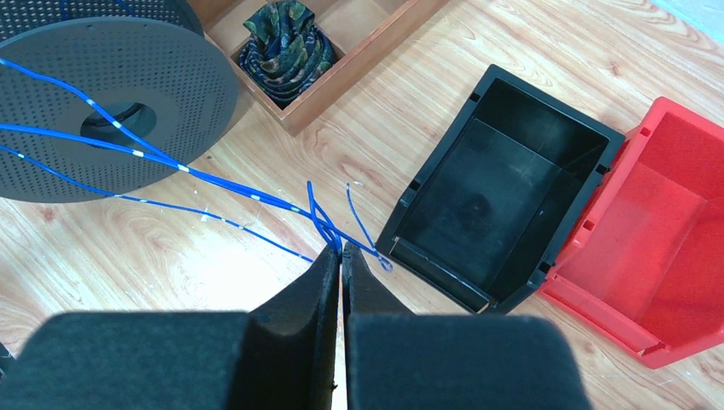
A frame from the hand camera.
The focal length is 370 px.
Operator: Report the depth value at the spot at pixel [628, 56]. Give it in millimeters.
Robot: 378
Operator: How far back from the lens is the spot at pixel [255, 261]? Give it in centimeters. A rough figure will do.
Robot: 36
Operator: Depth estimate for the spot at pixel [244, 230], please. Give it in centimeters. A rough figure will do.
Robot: 37
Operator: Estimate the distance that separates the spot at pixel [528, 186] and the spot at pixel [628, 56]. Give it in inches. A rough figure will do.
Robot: 7
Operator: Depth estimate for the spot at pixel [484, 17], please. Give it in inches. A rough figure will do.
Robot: 16
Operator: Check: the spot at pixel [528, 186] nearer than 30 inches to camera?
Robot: Yes.
